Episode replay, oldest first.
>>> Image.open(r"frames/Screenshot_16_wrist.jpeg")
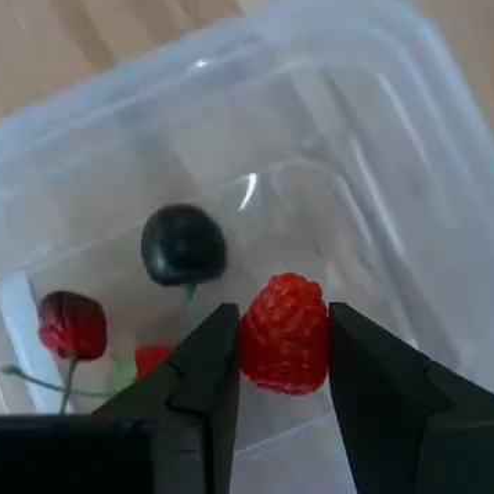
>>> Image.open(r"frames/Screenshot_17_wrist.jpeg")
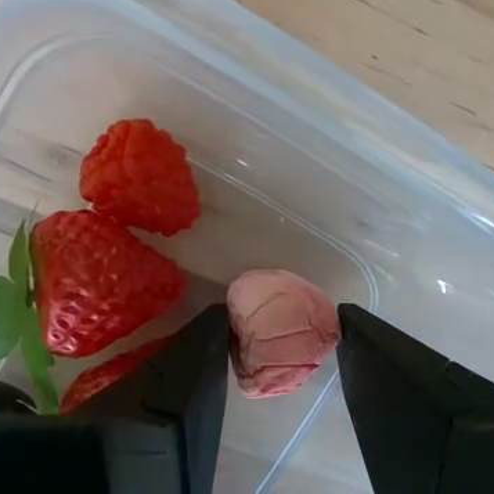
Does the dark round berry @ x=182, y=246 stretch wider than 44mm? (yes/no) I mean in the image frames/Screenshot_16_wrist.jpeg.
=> no
